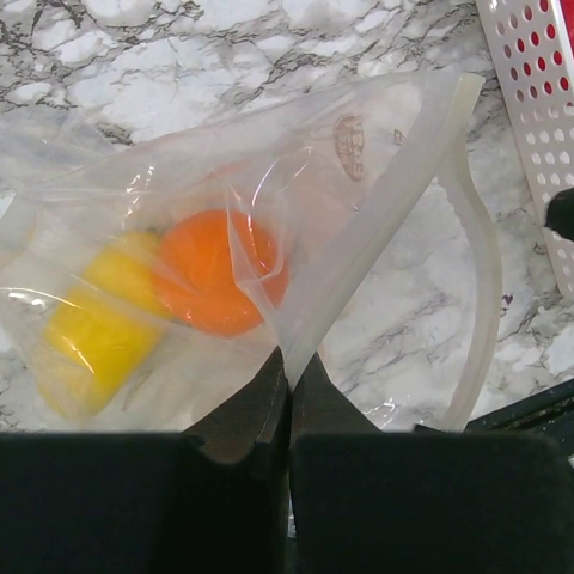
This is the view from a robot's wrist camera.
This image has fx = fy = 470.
Input: Is the white basket at (525, 30)'s pixel x-coordinate greater than half the image width? Answer in JSON.
Output: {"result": "yes"}
Input: Someone sees this photo directly on a screen. Which half, right or left, should they look at to find the part of the white basket at (525, 30)? Answer in JSON.
Output: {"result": "right"}
Input: Is a rightward move in the image the correct choice for getting from the orange fruit at (193, 280) to the yellow fruit at (103, 331)? Answer in JSON.
Output: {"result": "no"}
Input: If the yellow fruit at (103, 331) were nudged slightly to the right from the camera's view, would the yellow fruit at (103, 331) and the orange fruit at (193, 280) end up closer together or further apart? Answer in JSON.
Output: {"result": "closer together"}
